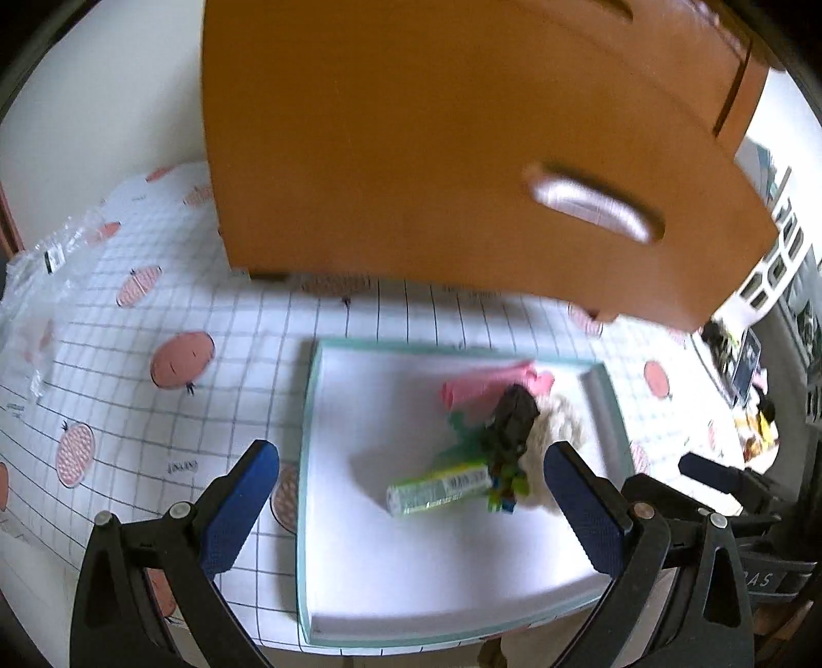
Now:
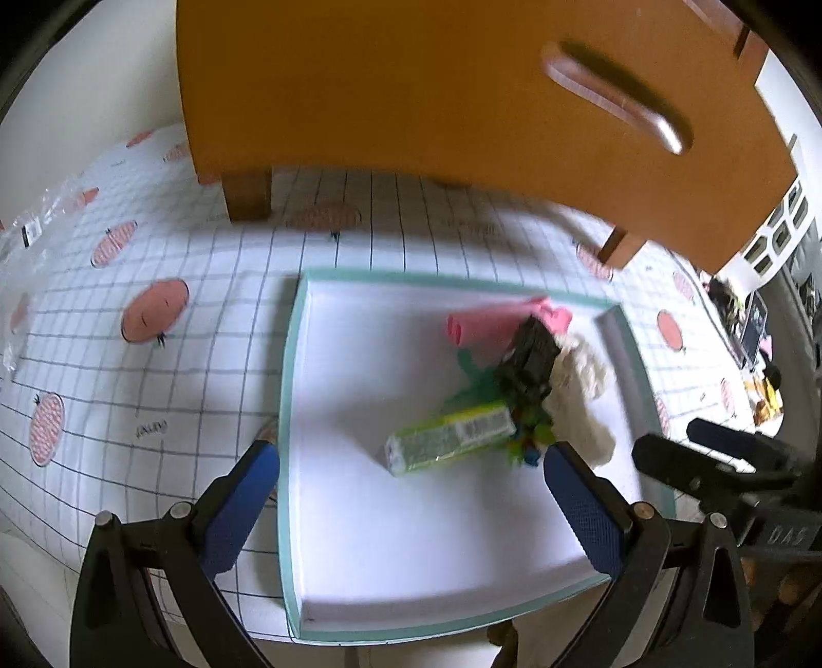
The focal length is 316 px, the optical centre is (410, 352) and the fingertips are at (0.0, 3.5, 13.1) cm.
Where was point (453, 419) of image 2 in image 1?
[440, 474]
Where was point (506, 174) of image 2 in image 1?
[493, 277]
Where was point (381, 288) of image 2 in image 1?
[387, 356]
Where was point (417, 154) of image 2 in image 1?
[416, 263]
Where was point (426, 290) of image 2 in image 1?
[426, 357]
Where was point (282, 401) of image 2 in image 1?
[302, 452]
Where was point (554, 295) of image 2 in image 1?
[540, 358]
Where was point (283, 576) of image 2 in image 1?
[299, 595]
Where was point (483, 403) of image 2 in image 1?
[467, 460]
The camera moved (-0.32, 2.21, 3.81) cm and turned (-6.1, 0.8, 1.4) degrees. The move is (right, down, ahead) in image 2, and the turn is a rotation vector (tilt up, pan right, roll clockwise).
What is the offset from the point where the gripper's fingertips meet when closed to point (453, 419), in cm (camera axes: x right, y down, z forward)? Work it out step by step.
Match in image 1: (440, 474)
Lens distortion: too large to triangulate
Estimated depth ≈ 15.4 cm
Right of the camera = (x - centre x) · depth / focal length = (453 - 410) · 15.4 / 316 = 2.1 cm
Down from the camera = (y - centre y) · depth / focal length = (419 - 352) · 15.4 / 316 = 3.3 cm
Offset = (right, down, depth) - fingertips = (2.1, 3.3, 15.4) - (0.0, 3.5, 13.1) = (2.1, -0.2, 2.3) cm
Would closing now pinch that exact spot? no
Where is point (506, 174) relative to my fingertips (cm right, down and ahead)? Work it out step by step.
Match in image 1: (493, 277)
Lens distortion: too large to triangulate
Estimated depth ≈ 12.5 cm
Right of the camera ≈ 4.5 cm
Down from the camera ≈ -8.3 cm
Offset = (right, down, depth) - fingertips = (4.5, -8.3, 12.5) - (0.0, 3.5, 13.1) = (4.5, -11.8, -0.6) cm
Would closing now pinch that exact spot? no
